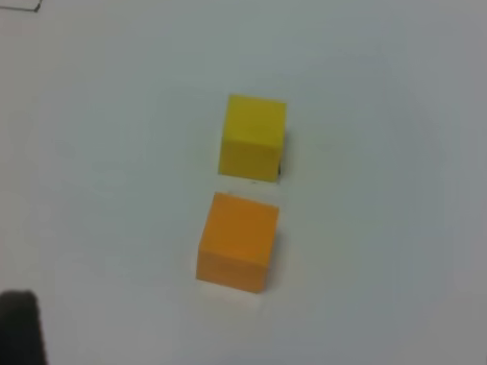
- How wide do my fingers need to spread to hold the yellow cube?
[A] 0.080 meters
[B] 0.040 meters
- [B] 0.040 meters
